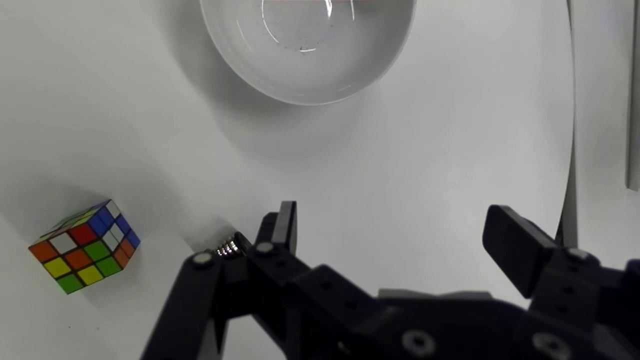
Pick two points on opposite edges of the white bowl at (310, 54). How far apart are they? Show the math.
Actual size ~ 13.4 cm
Edges: (219, 53), (399, 53)
Apparent size = 399 - 219 = 180 px
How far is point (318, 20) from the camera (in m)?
0.307
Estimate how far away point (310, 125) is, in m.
0.350
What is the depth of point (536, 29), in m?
0.359
